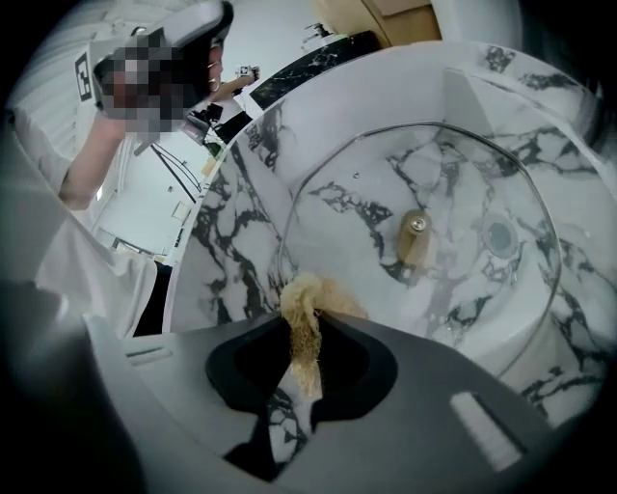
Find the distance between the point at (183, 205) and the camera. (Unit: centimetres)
270.7 centimetres
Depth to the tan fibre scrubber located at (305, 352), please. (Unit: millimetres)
93 millimetres
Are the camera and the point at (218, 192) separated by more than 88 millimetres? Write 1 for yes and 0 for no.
1
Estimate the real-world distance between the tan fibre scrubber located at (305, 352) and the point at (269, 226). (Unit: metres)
0.143 metres
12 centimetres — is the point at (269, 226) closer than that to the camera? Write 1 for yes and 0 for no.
0
